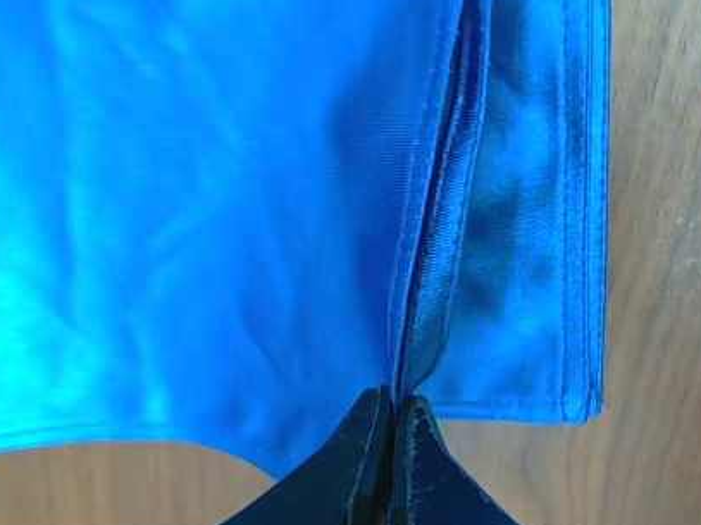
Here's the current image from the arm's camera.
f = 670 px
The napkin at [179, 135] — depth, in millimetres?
Roughly 200 mm from the viewpoint.
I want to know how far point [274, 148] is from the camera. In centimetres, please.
19.0 cm from the camera.
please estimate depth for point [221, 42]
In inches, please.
Somewhere near 7.3 in.
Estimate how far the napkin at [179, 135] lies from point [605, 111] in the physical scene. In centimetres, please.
I get 11.8 cm.
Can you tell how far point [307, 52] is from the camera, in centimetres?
It's about 17.9 cm away.
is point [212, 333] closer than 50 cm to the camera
Yes.
